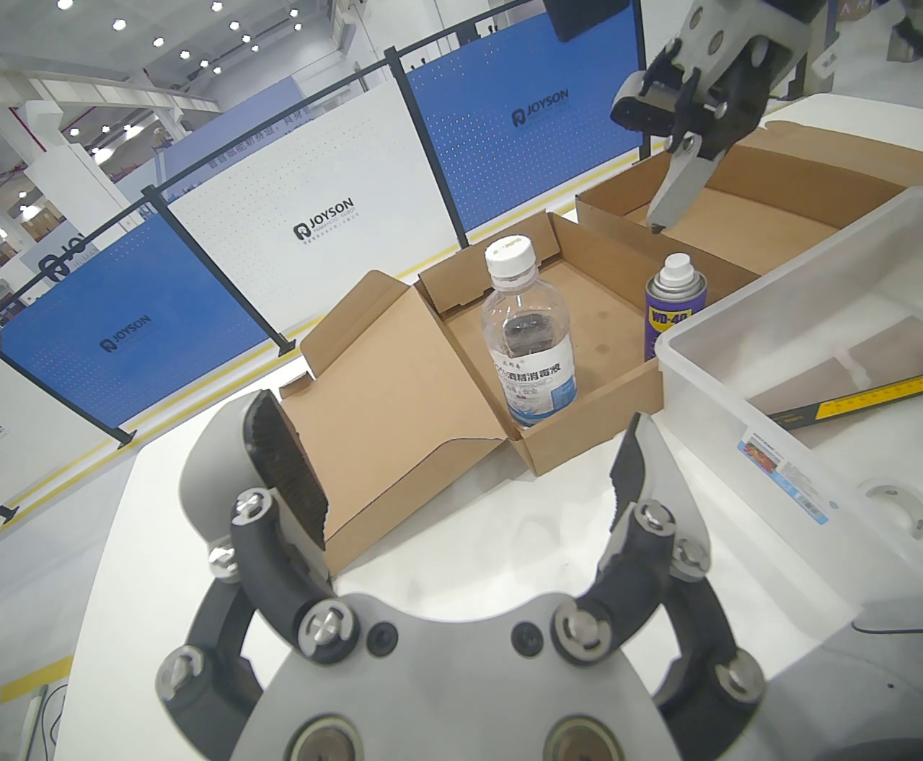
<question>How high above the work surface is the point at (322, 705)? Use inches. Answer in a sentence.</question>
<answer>Its height is 9.1 in.</answer>
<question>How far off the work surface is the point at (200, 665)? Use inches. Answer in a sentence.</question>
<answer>It's 9.0 in up.</answer>
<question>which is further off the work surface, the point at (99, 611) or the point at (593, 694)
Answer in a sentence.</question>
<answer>It's the point at (593, 694).</answer>
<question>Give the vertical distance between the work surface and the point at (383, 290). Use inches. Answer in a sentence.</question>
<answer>Its height is 3.0 in.</answer>
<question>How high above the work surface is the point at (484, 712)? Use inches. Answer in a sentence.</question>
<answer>It's 8.8 in up.</answer>
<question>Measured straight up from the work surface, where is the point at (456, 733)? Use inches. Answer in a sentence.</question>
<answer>Its height is 8.9 in.</answer>
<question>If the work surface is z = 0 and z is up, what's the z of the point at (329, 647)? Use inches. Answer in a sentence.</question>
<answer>It's 9.1 in up.</answer>
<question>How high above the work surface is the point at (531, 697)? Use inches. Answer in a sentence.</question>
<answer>It's 8.7 in up.</answer>
